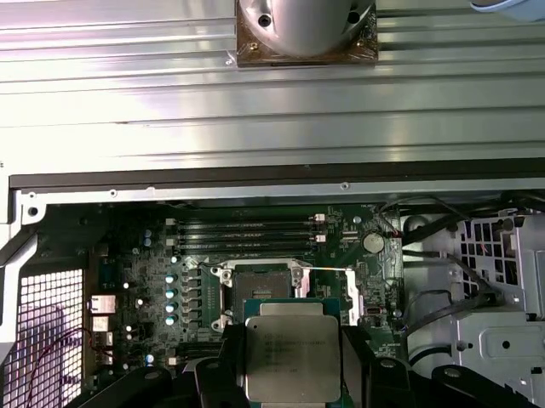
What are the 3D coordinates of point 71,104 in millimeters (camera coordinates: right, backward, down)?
(-234, -387, -122)

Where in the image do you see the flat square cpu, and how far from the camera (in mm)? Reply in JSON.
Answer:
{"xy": [292, 358], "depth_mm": 151}

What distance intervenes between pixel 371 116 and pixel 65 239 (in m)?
0.32

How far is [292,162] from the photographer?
377mm

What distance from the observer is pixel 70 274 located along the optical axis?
0.29 metres

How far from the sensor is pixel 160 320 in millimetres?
339

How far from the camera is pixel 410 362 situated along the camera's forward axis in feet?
1.10

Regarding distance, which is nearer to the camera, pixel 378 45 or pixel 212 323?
pixel 212 323

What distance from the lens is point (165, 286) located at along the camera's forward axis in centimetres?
34.2

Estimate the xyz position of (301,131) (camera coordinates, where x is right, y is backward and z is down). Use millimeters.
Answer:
(32, -380, -87)

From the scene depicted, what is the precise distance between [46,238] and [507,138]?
453 millimetres

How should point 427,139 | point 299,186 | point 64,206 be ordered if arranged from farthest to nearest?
point 427,139 → point 64,206 → point 299,186

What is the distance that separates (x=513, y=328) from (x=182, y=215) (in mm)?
303

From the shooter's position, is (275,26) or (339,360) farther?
(275,26)

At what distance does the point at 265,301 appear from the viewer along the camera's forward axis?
0.16 m

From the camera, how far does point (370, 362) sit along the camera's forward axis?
0.355 feet

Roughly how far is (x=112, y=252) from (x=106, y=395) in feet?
0.94

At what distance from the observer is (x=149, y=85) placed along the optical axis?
0.39 m
